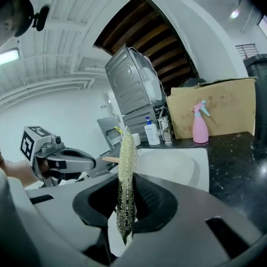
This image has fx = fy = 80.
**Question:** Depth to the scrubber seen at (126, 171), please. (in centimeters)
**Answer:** 9.2

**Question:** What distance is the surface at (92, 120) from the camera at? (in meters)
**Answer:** 2.116

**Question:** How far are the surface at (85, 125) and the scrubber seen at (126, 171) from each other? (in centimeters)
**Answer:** 230.1

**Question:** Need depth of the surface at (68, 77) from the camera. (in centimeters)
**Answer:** 130.7

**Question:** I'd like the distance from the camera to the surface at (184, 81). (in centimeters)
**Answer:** 171.4

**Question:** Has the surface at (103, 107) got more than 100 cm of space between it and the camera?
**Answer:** Yes.

